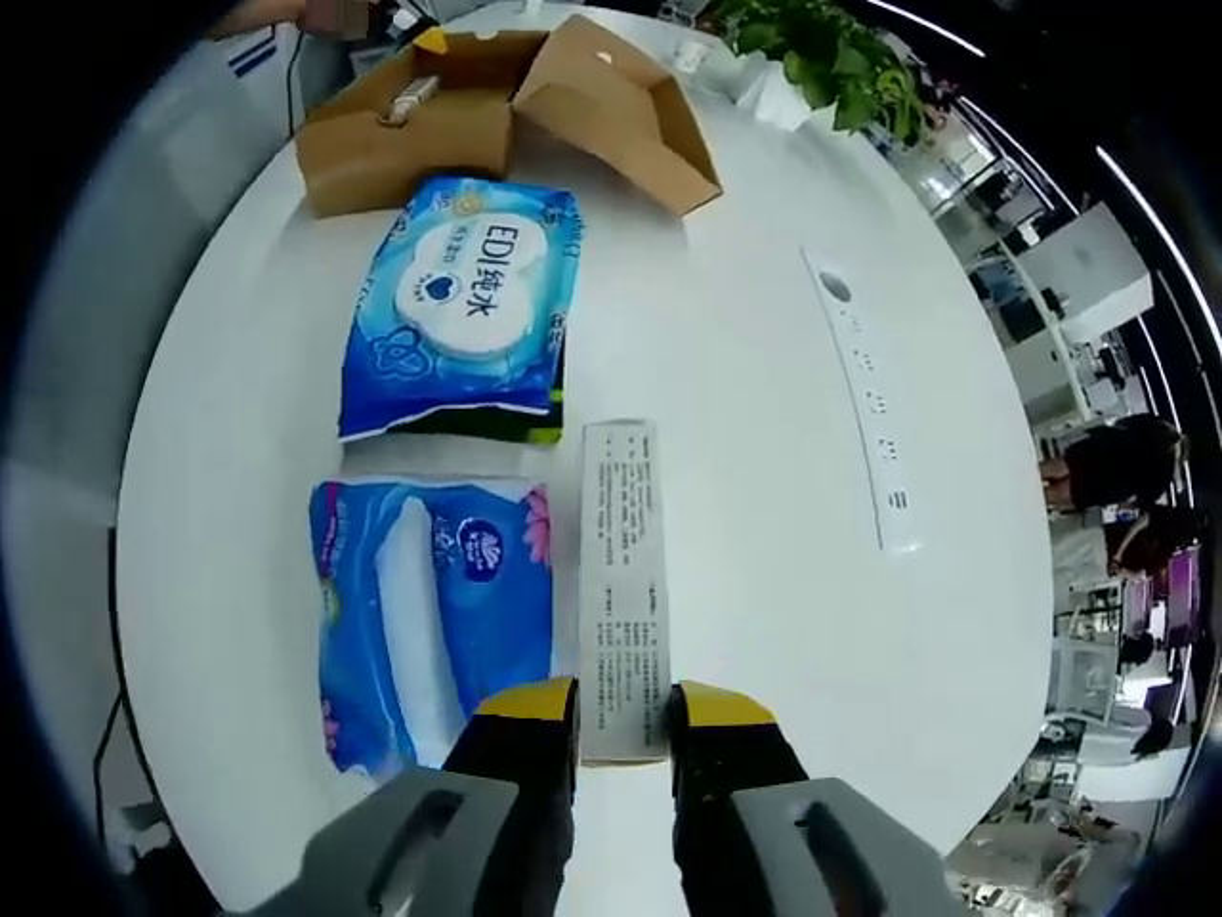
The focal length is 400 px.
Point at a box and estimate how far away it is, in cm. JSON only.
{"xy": [625, 616], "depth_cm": 11.6}
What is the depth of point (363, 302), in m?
0.15
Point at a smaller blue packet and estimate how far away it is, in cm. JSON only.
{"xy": [464, 297], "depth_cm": 17.0}
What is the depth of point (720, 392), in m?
0.24
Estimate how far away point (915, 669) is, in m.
0.25
